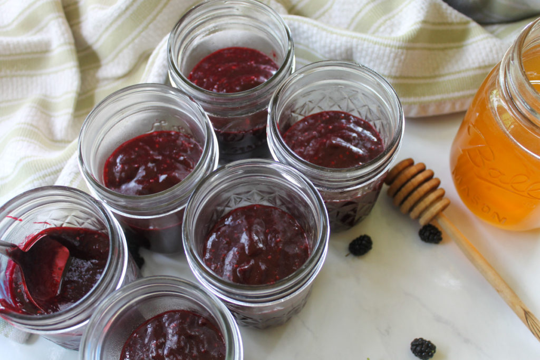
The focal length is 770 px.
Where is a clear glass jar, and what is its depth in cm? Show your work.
Pixel: (352, 100)
Endpoints: (322, 62), (359, 221)
Size in pixels = √((359 − 322)² + (221 − 62)²) = 163 px
Physical size ≈ 8.7 cm
Distance from the camera = focal length × physical size ÷ size in pixels = 770 × 8.7 ÷ 163 = 41.1 cm
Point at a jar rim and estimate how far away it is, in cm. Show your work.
Pixel: (260, 289)
Endpoints: (211, 174), (293, 293)
Size in pixels = √((293 − 211)² + (293 − 174)²) = 145 px
Physical size ≈ 6.8 cm
Distance from the camera = focal length × physical size ÷ size in pixels = 770 × 6.8 ÷ 145 = 36.1 cm
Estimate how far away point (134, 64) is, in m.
0.50
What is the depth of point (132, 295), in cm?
37.0
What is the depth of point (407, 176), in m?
0.43
